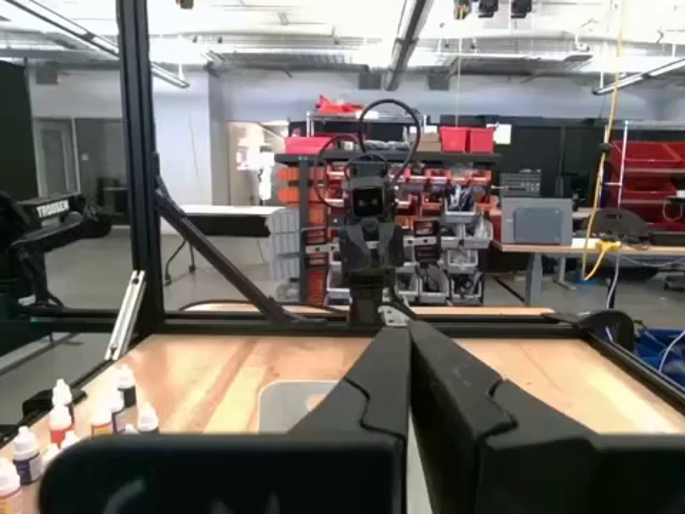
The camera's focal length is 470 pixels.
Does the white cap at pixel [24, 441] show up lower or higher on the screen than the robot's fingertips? Lower
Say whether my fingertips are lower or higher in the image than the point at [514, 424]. Higher
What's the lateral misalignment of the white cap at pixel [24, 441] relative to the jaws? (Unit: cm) 29.9 cm to the left
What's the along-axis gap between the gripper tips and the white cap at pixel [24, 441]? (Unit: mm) About 215 mm
